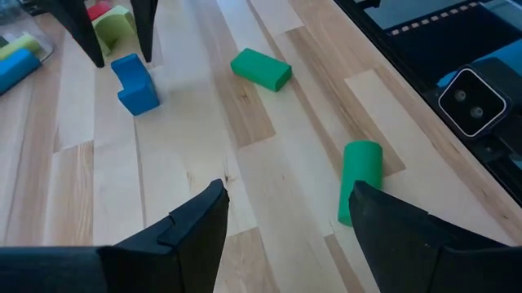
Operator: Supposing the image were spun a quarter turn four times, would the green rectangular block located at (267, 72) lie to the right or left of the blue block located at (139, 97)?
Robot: right
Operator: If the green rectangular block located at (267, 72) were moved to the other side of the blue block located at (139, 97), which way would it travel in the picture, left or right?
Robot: left
